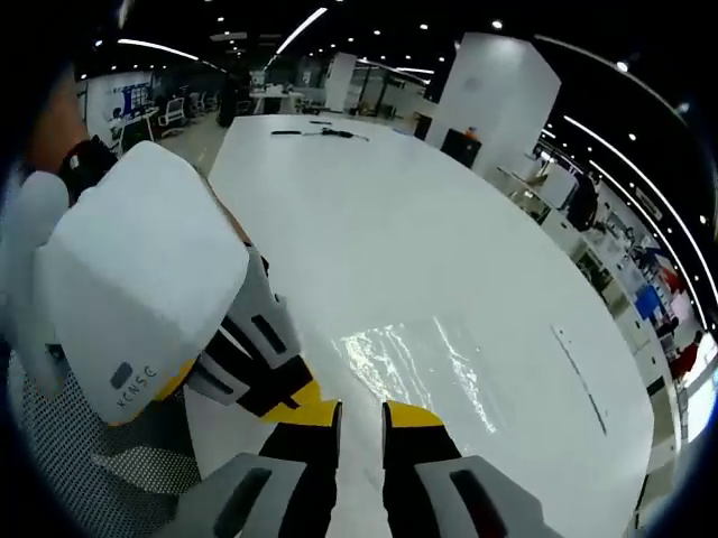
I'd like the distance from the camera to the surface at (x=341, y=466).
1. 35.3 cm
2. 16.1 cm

2.

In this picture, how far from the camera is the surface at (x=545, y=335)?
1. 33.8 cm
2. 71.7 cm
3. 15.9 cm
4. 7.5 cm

1.

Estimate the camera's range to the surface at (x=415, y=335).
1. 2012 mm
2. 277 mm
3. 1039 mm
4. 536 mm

2.

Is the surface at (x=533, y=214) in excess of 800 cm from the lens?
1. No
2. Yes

1.

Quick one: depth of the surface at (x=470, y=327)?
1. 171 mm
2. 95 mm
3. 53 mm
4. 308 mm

4.

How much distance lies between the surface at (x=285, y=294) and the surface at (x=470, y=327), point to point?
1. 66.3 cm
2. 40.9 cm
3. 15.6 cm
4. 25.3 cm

4.

